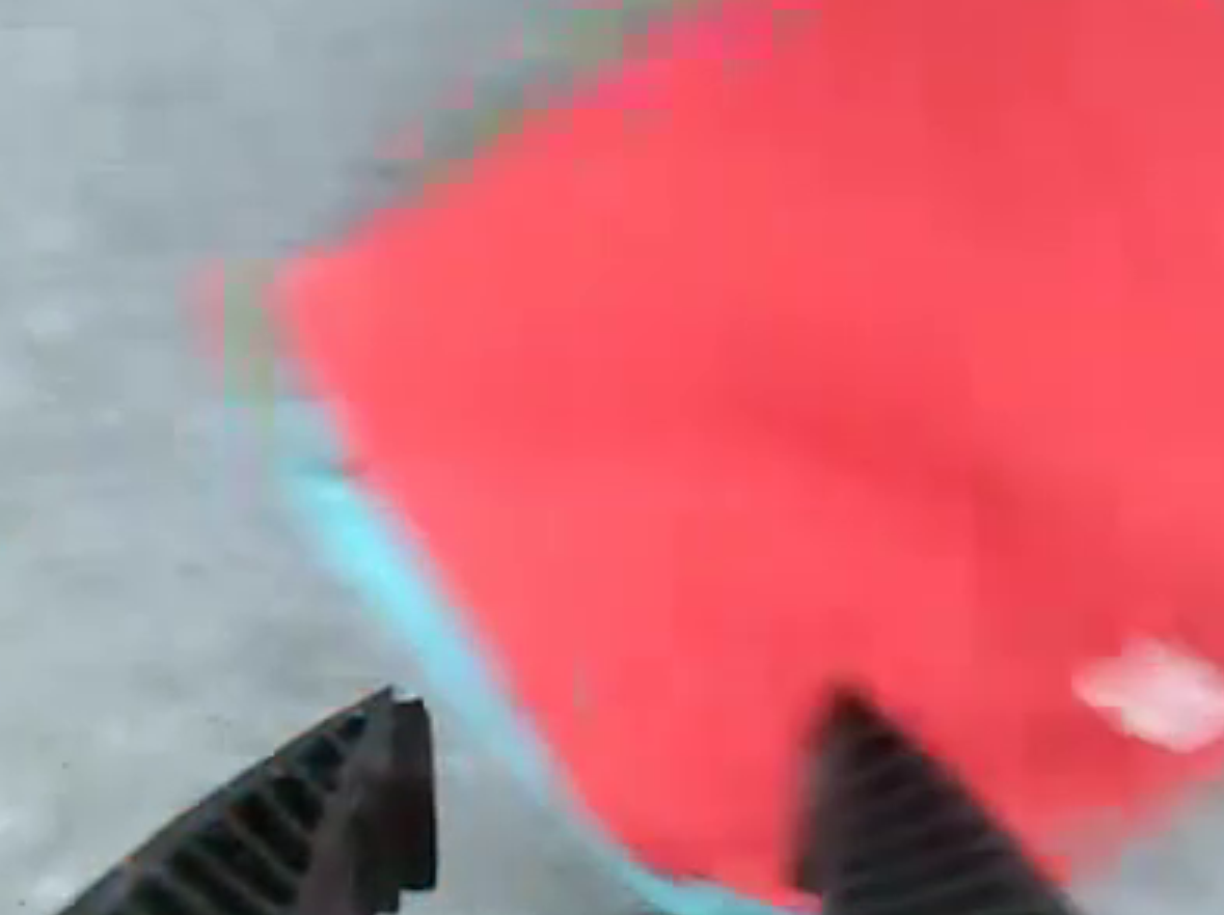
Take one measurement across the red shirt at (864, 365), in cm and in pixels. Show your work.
Physical span: about 17.9 cm
Edges: (650, 29), (1153, 817)
Span in the image = sqrt((1153 - 650)^2 + (817 - 29)^2) = 935 px
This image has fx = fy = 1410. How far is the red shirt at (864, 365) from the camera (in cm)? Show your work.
Depth = focal length * physical span / span in the image = 1410 * 17.9 / 935 = 27.0 cm
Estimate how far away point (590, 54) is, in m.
0.28
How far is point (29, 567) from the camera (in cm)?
28.9
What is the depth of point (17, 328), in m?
0.29
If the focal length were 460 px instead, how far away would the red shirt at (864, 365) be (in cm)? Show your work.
Depth = focal length * physical span / span in the image = 460 * 17.9 / 935 = 8.8 cm
